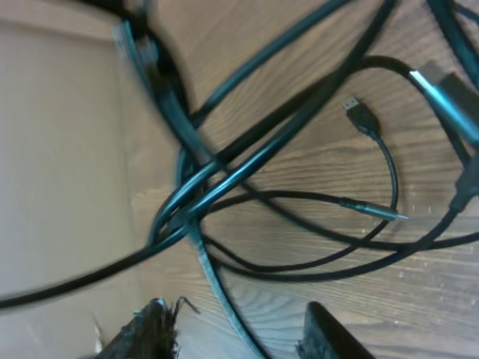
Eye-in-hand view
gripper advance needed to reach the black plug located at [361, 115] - 9 inches
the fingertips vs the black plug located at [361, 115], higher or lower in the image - Lower
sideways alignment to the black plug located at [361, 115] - Right by 4 inches
